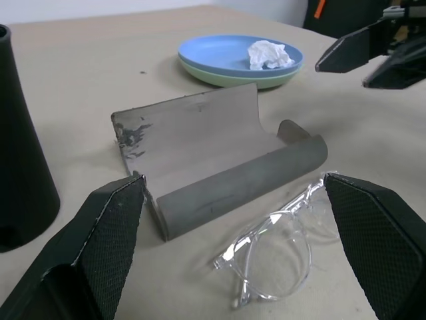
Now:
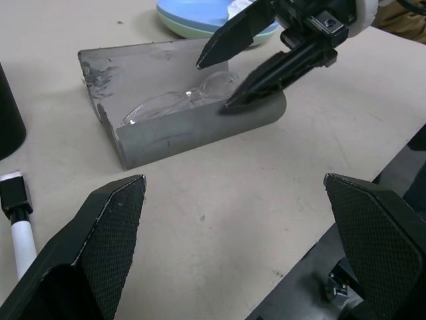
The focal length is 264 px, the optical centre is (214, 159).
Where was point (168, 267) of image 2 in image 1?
out of view
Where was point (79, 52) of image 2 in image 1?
[112, 114]
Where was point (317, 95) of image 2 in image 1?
[355, 134]
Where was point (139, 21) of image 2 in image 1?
[161, 70]
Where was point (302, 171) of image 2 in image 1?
hidden
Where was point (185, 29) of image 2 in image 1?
[208, 75]
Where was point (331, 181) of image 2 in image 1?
on the gripper
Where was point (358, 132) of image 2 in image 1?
[409, 173]
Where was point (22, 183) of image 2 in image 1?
hidden
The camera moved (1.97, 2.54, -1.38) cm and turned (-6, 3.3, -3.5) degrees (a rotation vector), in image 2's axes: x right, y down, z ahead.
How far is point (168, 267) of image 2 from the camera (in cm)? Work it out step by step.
In image 1: out of view, so can't triangulate
Depth ≈ 14.3 cm
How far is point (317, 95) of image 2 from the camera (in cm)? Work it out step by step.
In image 1: (355, 134)
Lens distortion: small
With the camera's turn undone = (355, 134) rotated by (6, -3.3, 3.5) degrees = (340, 115)
Shift in x = 340 - 317 = 23 px
Pixels from centre = 340 - 214 = 126 px
Depth = (focal length × move right - pixels from centre × move ahead) / shift = (264 × 1.97 - 126 × (-1.38)) / 23 = (520.08 - (-173.88)) / 23 = 693.96 / 23 = 30.2 cm
